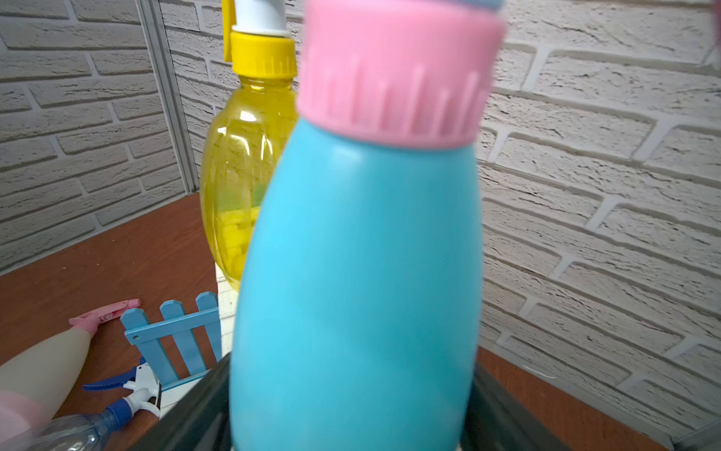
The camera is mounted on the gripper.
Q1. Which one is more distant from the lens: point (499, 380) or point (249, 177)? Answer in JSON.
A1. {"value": "point (499, 380)"}

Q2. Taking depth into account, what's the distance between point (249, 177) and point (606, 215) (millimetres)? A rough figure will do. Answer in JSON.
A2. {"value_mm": 447}

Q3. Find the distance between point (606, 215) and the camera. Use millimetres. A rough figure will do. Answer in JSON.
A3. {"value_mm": 337}

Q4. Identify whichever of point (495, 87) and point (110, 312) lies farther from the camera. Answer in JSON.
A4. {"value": "point (110, 312)"}

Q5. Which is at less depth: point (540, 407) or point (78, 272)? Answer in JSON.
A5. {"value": "point (540, 407)"}

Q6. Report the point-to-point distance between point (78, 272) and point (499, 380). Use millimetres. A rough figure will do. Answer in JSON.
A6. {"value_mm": 832}

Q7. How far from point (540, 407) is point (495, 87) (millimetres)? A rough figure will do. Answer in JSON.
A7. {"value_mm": 468}

